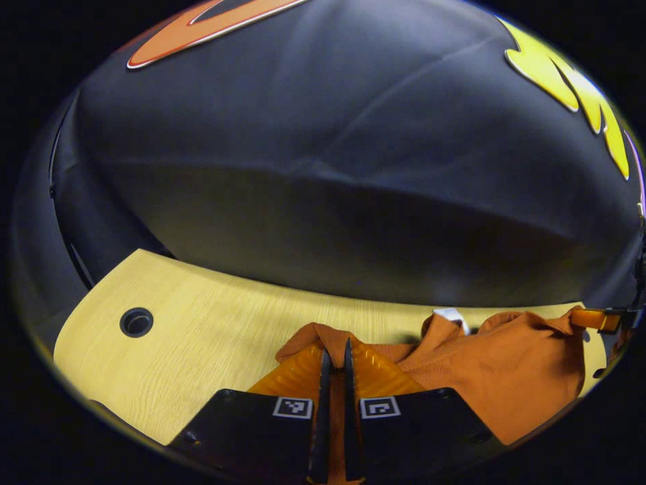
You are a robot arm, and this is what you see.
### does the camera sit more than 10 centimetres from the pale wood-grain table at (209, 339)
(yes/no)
yes

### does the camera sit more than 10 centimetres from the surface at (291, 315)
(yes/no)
yes

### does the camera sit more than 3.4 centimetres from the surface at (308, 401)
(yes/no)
yes

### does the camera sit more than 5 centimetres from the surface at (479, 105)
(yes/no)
yes

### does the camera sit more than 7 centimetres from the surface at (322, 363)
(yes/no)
yes

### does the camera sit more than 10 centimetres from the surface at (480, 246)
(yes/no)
yes

